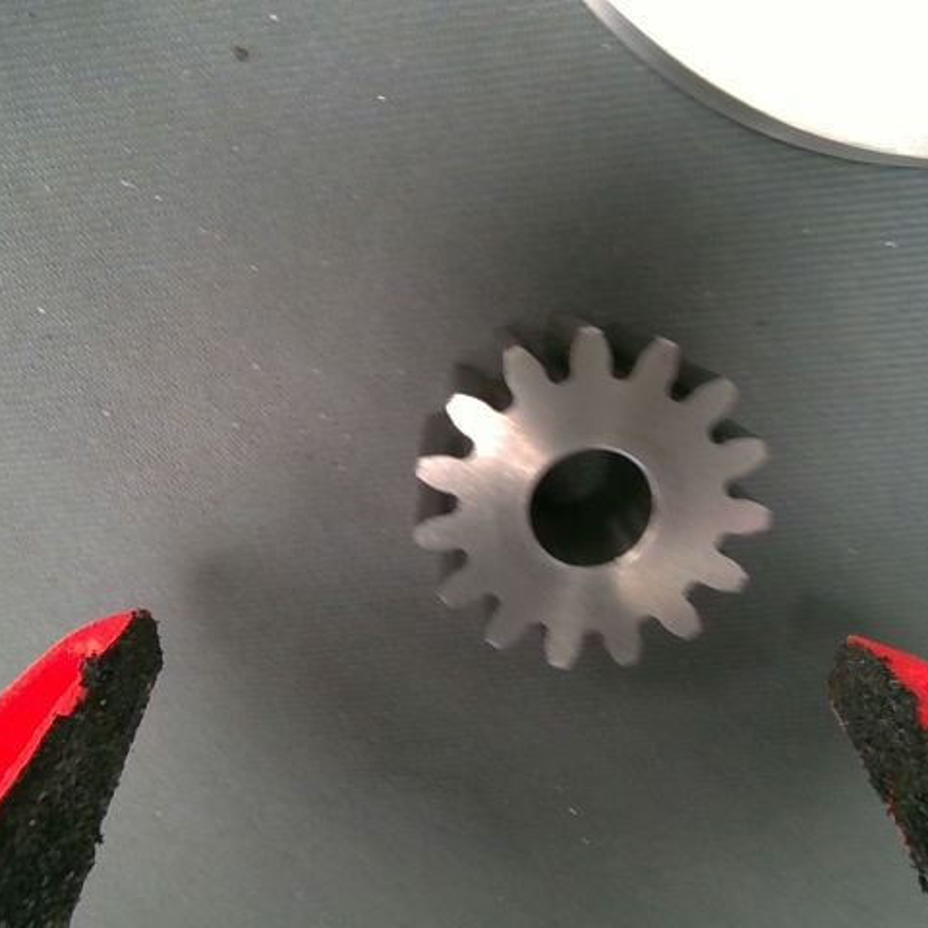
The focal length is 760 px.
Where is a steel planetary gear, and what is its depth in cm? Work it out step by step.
Pixel: (623, 420)
Opposite edges: (529, 354), (646, 620)
Size in pixels = sqrt((646 - 529)^2 + (620 - 354)^2) = 291 px
True size: about 3.6 cm
Distance = focal length * true size / size in pixels = 760 * 3.6 / 291 = 9.4 cm
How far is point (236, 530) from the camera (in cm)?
11.6
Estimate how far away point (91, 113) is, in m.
0.100
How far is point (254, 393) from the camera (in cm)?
11.0
